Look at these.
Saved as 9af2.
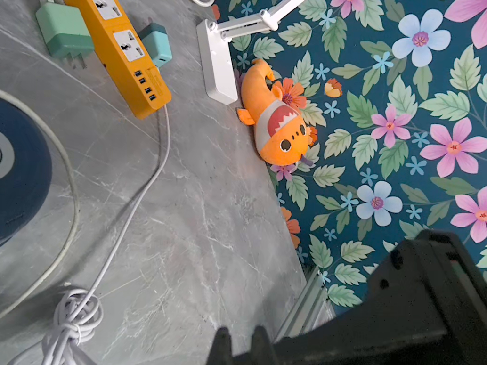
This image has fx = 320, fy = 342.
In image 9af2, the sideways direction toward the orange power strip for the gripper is left.
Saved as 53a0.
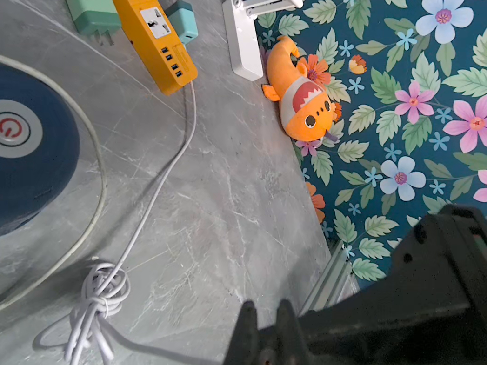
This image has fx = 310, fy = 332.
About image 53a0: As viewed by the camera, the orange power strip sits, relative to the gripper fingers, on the left.
